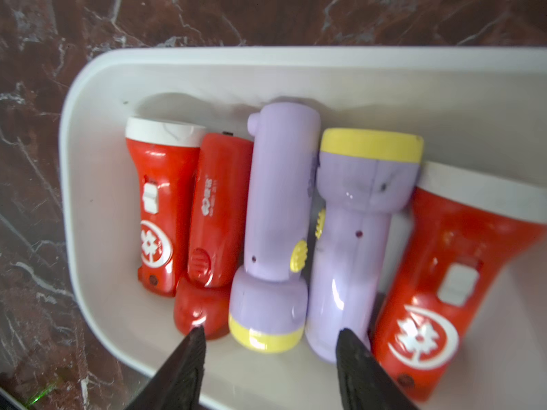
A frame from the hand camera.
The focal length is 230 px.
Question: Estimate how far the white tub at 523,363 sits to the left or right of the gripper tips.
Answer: Right by 4.2 inches.

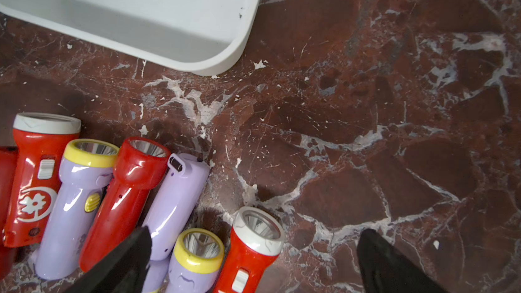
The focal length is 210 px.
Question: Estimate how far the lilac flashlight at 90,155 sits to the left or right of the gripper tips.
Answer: Left by 5.8 inches.

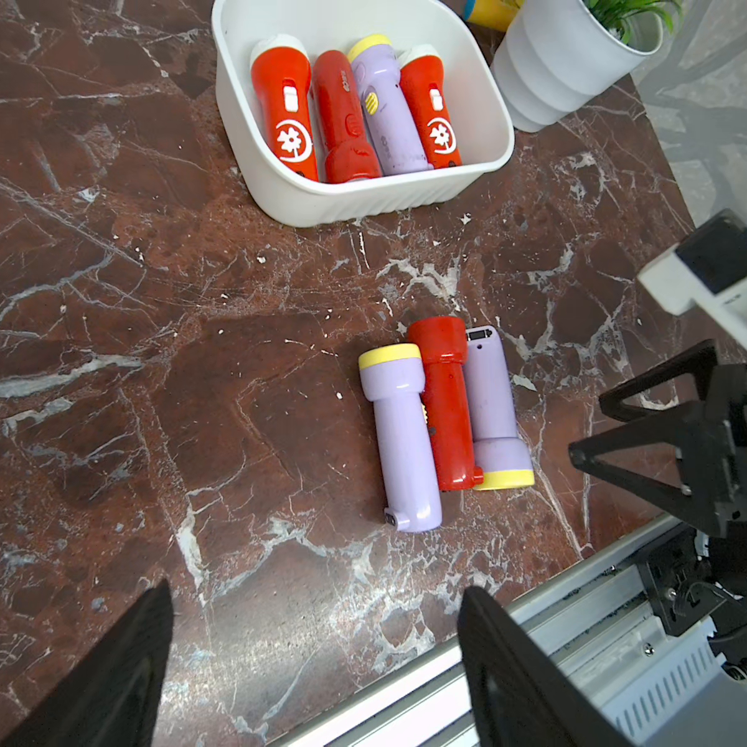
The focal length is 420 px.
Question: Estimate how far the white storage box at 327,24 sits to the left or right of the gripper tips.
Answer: Right by 0.5 inches.

